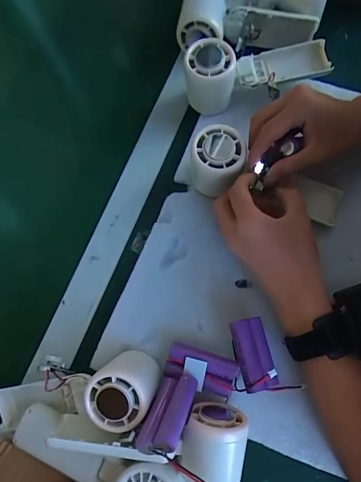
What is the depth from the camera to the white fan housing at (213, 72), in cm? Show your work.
Edges: (209, 38), (209, 115)
True size across the line of sight: about 8.9 cm
Size in pixels = 115 - 38 = 77 px
Focal length: about 330 px
Depth = focal length * true size / size in pixels = 330 * 8.9 / 77 = 38.1 cm
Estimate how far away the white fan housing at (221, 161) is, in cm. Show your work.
Edges: (217, 124), (217, 197)
True size across the line of sight: about 7.6 cm
Size in pixels = 197 - 124 = 73 px
Depth = focal length * true size / size in pixels = 330 * 7.6 / 73 = 34.4 cm
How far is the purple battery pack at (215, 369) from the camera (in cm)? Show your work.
Edges: (167, 359), (235, 381)
True size across the line of sight: about 6.8 cm
Size in pixels = sqrt((235 - 167)^2 + (381 - 359)^2) = 71 px
Depth = focal length * true size / size in pixels = 330 * 6.8 / 71 = 31.6 cm
